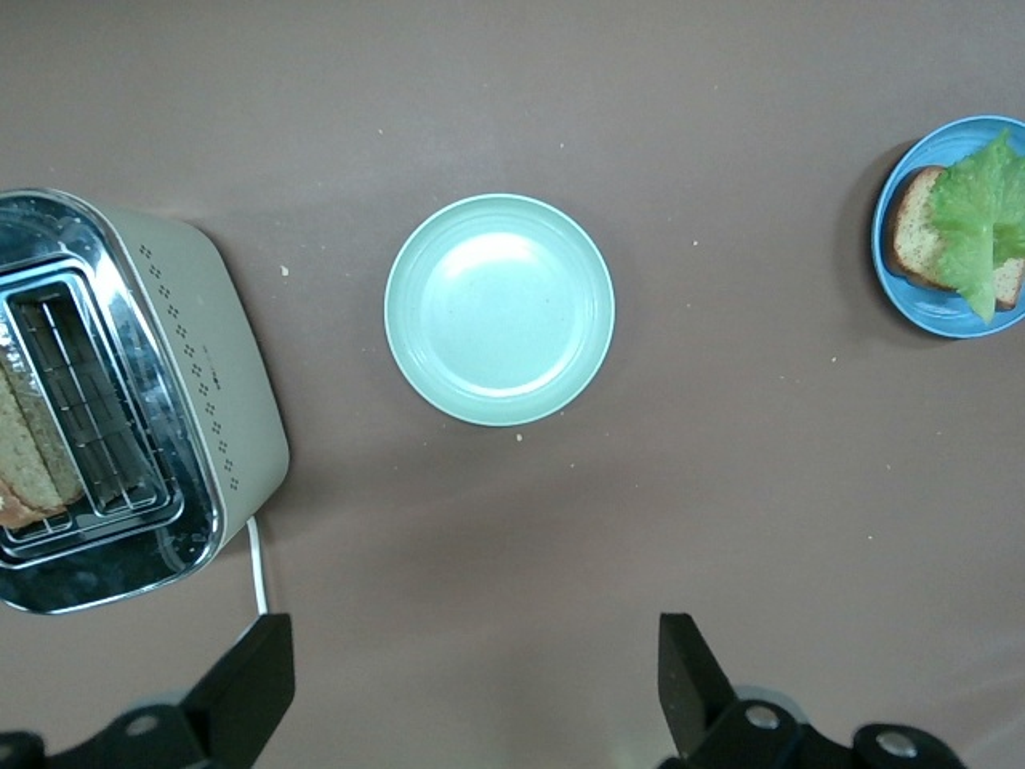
Pushing the crinkly green lettuce leaf near (977, 196) to the toaster near (130, 345) moves it, in depth from the camera, closer
the toaster near (130, 345) is the destination; in depth from the camera, the top bread slice near (916, 244) goes closer
Which way the blue plate near (500, 305) moves to reach the top bread slice near (916, 244), left or right in the image: right.
If the crinkly green lettuce leaf near (977, 196) were picked up and set down at the toaster near (130, 345), it would have traveled across the image to the left.
Vertical direction in the photo, the toaster near (130, 345) to the crinkly green lettuce leaf near (977, 196): up.
Camera depth of the toaster near (130, 345) relative to the blue plate near (500, 305): closer.
